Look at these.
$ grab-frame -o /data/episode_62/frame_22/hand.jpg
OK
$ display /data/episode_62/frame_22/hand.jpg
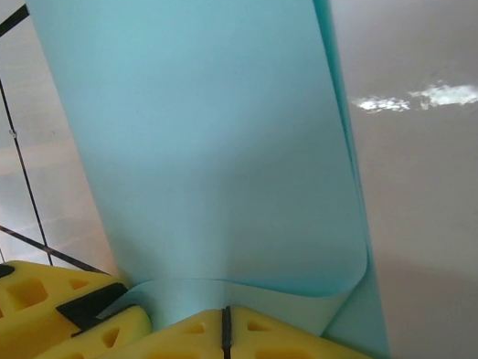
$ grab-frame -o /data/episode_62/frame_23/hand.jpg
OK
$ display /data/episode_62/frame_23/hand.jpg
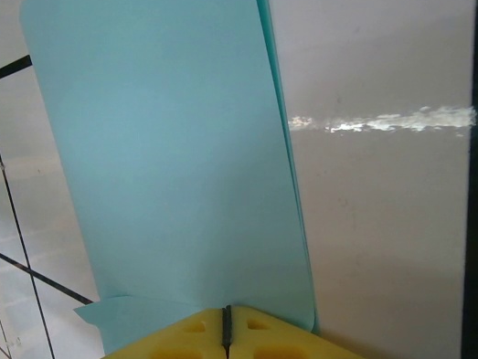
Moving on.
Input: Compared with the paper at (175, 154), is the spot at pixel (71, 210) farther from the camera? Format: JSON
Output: {"estimate": true}
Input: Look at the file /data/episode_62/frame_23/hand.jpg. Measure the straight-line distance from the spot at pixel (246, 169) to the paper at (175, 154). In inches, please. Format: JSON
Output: {"estimate_in": 0.9}
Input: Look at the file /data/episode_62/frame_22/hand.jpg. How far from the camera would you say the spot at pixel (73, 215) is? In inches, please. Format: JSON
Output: {"estimate_in": 5.6}
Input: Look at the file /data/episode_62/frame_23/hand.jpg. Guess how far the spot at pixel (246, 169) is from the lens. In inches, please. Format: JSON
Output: {"estimate_in": 3.1}
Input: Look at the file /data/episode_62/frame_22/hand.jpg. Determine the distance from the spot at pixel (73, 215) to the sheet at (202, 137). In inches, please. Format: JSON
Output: {"estimate_in": 3.5}
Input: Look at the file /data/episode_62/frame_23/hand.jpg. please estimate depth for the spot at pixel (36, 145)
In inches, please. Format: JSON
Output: {"estimate_in": 5.7}
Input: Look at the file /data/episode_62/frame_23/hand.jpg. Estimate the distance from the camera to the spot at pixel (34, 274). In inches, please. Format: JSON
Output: {"estimate_in": 7.3}
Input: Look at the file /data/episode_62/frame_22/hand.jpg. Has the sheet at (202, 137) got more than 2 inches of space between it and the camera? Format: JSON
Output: {"estimate": true}
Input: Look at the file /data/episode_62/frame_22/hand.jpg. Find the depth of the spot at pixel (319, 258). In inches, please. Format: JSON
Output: {"estimate_in": 2.8}
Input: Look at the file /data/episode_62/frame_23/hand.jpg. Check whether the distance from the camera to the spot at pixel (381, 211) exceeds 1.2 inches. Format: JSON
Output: {"estimate": true}
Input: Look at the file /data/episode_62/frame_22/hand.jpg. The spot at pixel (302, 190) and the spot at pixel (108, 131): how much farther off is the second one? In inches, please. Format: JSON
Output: {"estimate_in": 1.6}
